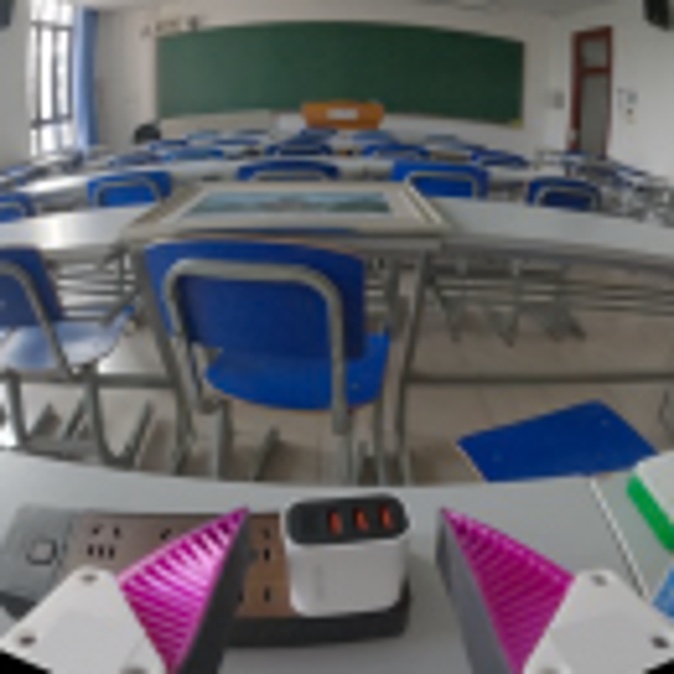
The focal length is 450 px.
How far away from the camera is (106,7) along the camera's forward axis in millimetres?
4709

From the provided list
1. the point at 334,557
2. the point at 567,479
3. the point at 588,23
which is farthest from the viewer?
the point at 588,23

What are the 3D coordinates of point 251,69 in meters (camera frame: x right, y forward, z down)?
(-1.241, 5.605, -3.821)

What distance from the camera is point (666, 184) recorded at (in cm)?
341.9

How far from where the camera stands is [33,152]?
4.647 meters

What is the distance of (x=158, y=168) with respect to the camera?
1.846 meters

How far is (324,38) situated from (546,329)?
5412 mm

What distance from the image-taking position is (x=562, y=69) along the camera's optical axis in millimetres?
5441

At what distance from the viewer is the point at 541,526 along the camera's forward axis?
0.830ft

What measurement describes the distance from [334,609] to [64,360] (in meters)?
0.988

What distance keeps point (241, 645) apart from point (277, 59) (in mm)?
6800

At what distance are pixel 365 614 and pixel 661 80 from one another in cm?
568.4

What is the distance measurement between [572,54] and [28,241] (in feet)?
23.512

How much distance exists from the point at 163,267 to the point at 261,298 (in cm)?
18.0

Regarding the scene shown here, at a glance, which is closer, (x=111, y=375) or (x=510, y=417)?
(x=111, y=375)

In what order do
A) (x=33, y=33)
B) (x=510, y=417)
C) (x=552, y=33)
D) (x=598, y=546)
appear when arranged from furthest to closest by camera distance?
(x=552, y=33) > (x=33, y=33) > (x=510, y=417) > (x=598, y=546)

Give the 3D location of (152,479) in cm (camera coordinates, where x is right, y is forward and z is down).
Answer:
(-12.7, 28.4, 9.7)

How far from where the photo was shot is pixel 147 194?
65.95 inches

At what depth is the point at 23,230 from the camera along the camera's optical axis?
0.984m

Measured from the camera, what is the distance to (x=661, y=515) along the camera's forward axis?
8.89 inches

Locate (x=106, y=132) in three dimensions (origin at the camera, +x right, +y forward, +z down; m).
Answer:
(-3.643, 5.937, -3.232)

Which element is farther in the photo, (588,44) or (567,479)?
(588,44)
